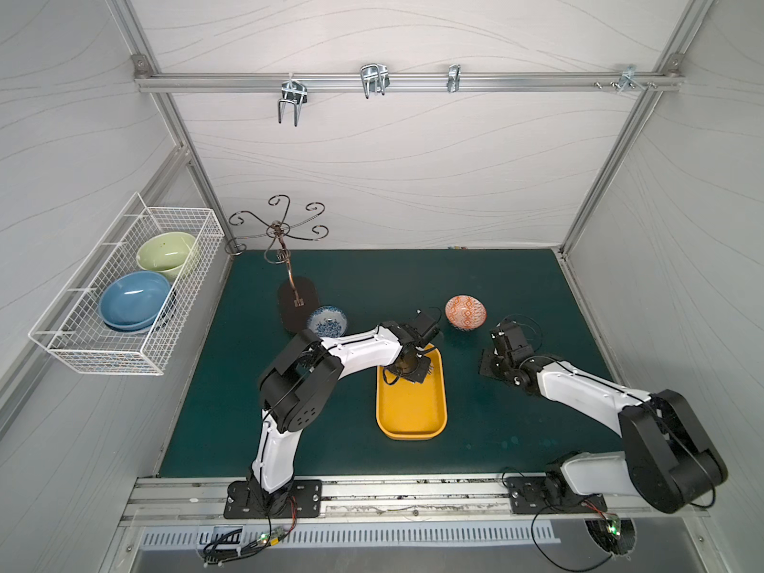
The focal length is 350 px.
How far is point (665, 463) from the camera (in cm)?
43.2
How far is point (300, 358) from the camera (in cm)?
52.7
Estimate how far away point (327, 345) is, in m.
0.54
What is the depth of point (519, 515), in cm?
73.4
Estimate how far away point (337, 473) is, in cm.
79.1
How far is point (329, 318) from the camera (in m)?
1.02
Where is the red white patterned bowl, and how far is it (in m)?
(465, 312), 1.058 m
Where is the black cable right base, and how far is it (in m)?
(539, 506), 0.740 m
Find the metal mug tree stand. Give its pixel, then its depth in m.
(279, 231), 0.839 m
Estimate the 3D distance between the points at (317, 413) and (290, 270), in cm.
49.8
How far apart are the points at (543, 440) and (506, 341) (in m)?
0.30
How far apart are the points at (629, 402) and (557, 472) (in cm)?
27.3
